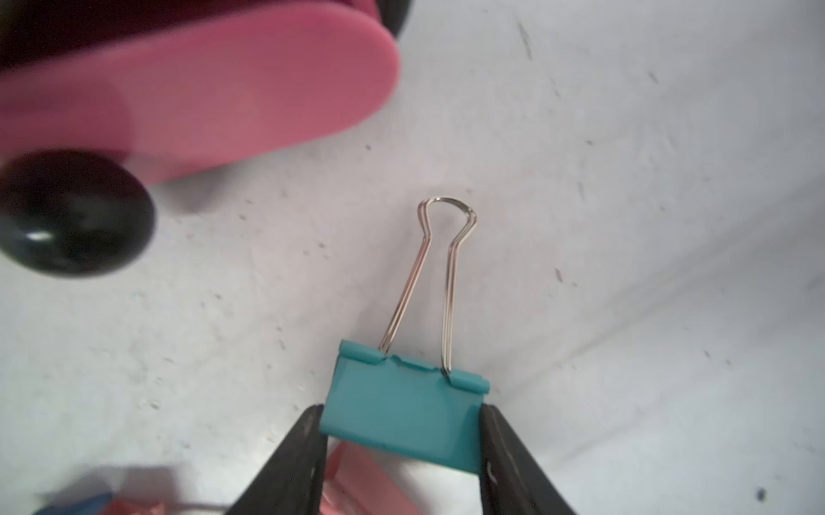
Shift needed to aim at the black knob near 75,206, excluding any forward motion?
left by 7.3 cm and up by 6.9 cm
The black knob near 75,206 — depth?
around 6.4 cm
